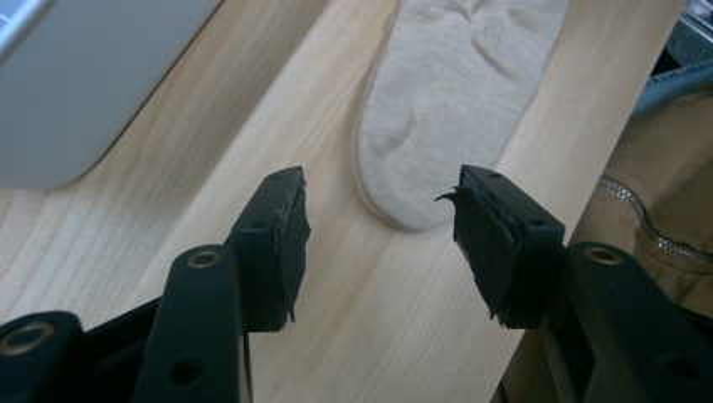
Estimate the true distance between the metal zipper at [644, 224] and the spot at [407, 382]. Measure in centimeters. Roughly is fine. 17 cm
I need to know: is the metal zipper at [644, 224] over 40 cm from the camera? No
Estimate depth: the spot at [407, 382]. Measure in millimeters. 175 mm
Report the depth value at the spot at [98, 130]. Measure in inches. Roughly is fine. 6 in
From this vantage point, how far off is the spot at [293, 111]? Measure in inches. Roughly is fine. 7 in
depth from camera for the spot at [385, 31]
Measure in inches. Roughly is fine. 8 in
